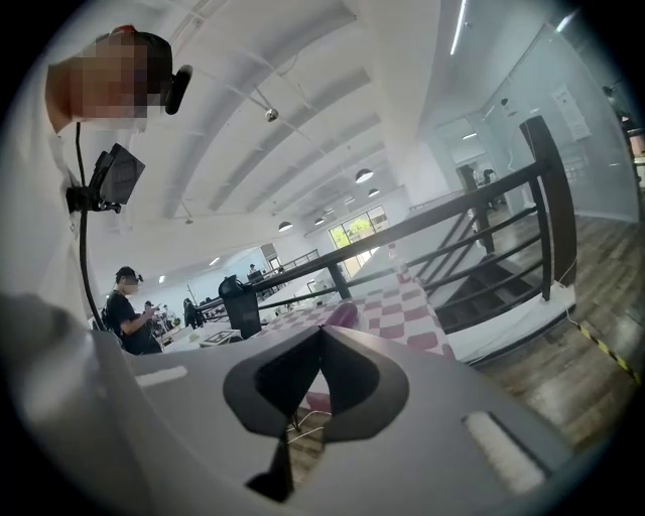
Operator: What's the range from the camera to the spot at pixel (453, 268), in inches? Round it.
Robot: 73 in
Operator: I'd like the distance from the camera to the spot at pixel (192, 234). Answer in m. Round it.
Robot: 3.88 m
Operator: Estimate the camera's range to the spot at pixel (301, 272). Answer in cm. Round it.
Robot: 110 cm
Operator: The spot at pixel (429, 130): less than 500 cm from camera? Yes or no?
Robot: yes
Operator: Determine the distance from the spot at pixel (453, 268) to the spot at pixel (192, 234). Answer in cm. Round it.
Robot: 633 cm
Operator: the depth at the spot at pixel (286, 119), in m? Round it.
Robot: 2.78 m
